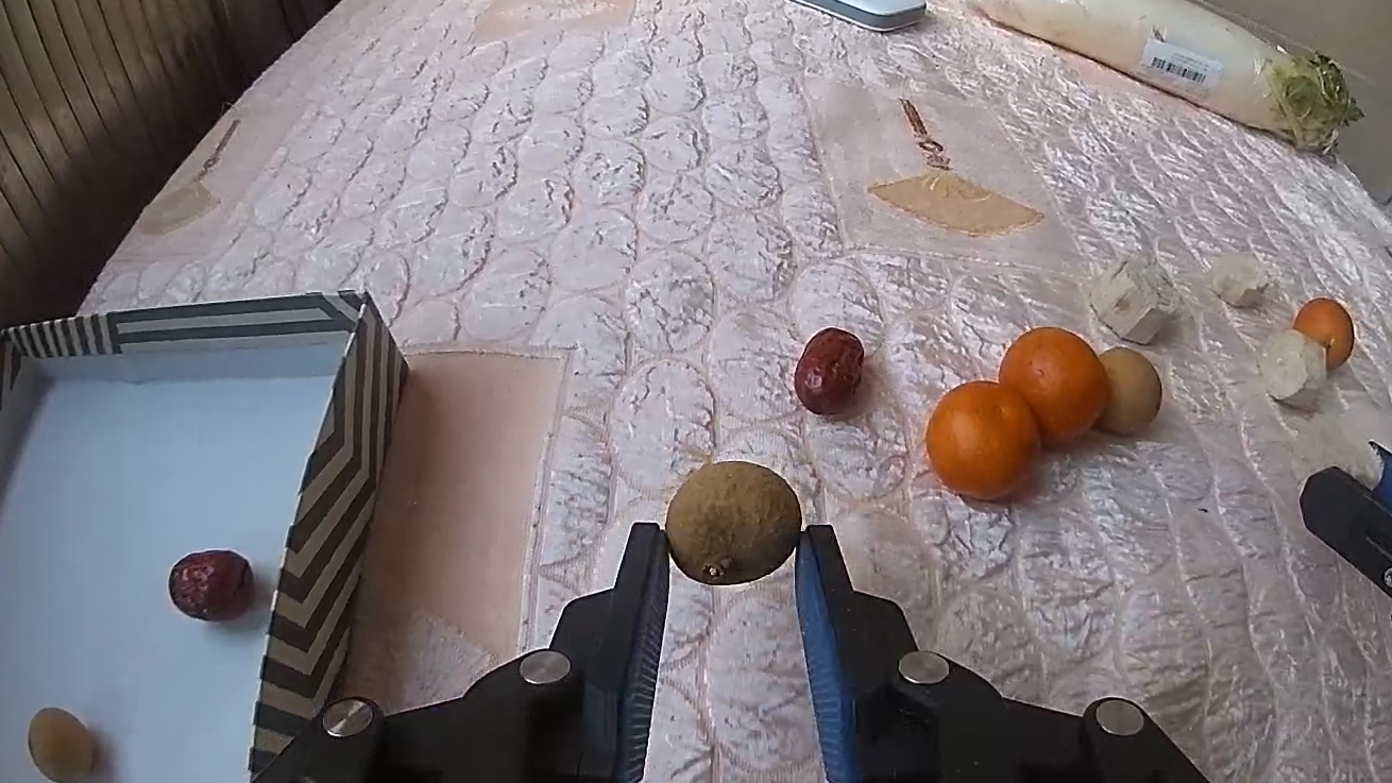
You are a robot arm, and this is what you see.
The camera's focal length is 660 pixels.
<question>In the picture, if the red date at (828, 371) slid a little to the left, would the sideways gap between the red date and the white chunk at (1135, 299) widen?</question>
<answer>yes</answer>
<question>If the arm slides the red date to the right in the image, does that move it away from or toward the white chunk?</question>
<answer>toward</answer>
